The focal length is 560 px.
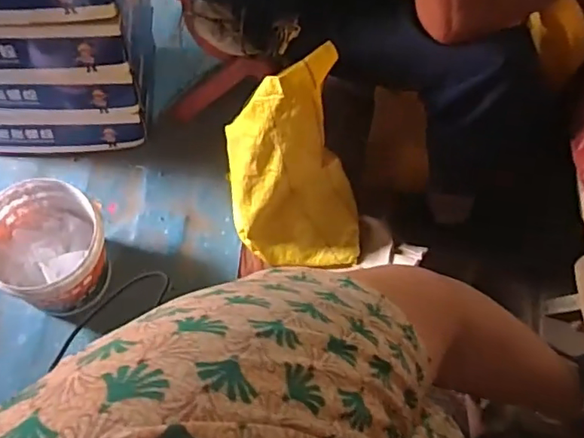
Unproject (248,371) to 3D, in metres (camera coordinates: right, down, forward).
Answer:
(-0.015, 0.049, 0.177)

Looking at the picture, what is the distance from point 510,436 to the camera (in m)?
0.57

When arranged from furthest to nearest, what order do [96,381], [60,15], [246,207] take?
[246,207] > [60,15] > [96,381]

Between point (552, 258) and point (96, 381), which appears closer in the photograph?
point (96, 381)

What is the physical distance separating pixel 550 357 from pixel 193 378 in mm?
408

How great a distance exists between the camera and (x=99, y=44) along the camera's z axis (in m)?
0.93

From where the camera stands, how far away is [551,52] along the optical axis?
2.971 ft

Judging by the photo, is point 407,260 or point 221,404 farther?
point 407,260

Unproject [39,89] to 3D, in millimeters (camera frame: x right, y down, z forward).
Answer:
(-484, -247, 1022)

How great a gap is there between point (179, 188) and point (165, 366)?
3.420ft

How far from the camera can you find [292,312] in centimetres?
22.8

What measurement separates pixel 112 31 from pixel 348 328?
808 mm

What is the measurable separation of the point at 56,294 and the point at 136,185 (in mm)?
347

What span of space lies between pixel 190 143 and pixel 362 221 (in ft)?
1.37

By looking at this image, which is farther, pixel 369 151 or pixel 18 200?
pixel 369 151

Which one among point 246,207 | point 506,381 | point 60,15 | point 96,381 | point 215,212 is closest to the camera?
point 96,381

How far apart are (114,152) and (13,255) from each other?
1.176 feet

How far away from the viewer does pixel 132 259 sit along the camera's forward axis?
3.605 feet

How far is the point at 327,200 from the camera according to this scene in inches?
41.75

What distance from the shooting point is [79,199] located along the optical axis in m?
0.96

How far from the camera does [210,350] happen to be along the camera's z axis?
176mm

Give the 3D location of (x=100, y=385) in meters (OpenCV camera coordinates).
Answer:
(-0.055, 0.048, 0.154)

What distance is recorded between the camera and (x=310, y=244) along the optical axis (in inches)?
42.36
